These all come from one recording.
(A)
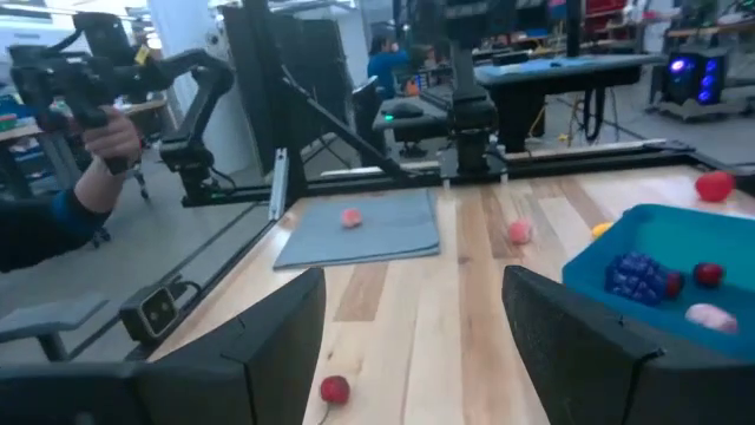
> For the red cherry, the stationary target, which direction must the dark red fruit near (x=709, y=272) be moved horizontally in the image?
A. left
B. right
A
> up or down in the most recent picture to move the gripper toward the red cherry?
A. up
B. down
B
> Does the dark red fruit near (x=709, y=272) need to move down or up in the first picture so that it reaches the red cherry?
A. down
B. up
A
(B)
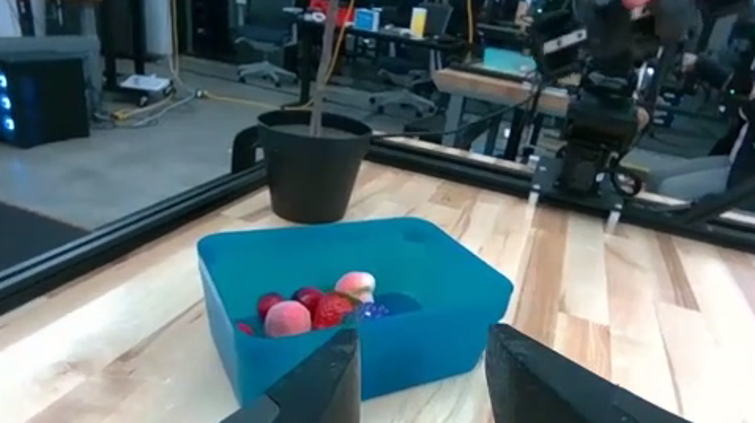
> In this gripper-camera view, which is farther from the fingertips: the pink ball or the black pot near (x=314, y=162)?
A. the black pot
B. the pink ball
A
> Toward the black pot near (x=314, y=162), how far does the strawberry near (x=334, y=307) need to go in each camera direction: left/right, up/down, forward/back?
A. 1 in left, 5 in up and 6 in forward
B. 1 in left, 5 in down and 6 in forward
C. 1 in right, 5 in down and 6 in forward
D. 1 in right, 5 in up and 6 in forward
A
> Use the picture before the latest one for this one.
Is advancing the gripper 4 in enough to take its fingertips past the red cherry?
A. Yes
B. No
B
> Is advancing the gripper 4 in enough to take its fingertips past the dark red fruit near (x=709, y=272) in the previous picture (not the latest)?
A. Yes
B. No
B
